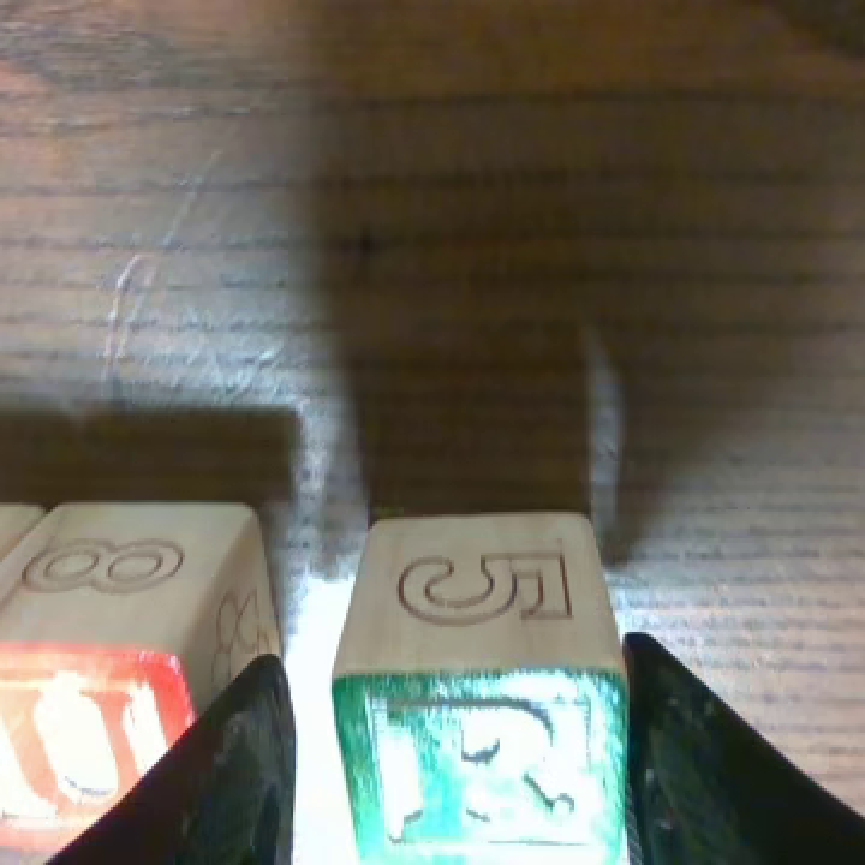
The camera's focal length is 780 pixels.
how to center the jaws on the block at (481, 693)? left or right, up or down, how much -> right 5 mm, up 14 mm
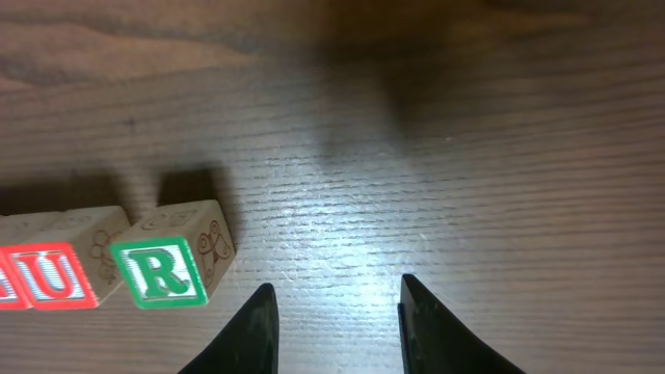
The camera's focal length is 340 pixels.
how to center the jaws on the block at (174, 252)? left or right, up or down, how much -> left 54 mm, up 1 mm
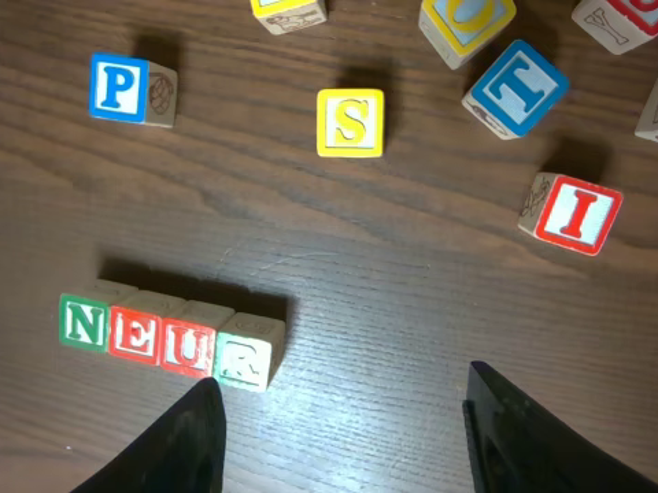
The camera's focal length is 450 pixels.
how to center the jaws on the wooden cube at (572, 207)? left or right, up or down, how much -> right 105 mm, up 5 mm
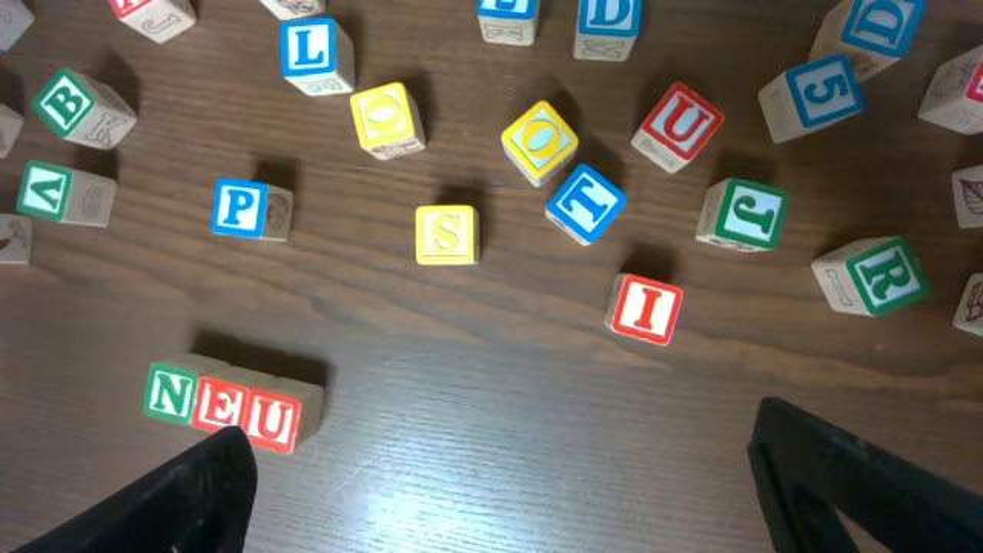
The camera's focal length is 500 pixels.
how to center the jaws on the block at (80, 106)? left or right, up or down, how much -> left 230 mm, up 42 mm
